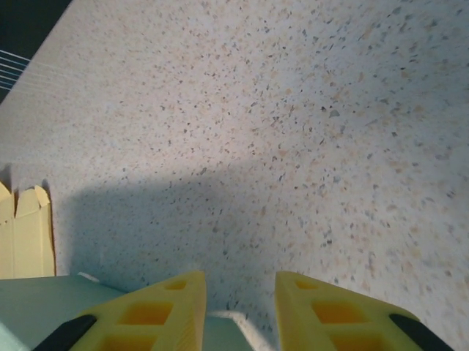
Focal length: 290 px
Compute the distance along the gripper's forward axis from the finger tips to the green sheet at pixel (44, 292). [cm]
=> It's 10.3 cm.
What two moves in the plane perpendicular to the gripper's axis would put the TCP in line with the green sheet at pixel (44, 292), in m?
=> Move the gripper 0.163 m left and 0.120 m down.
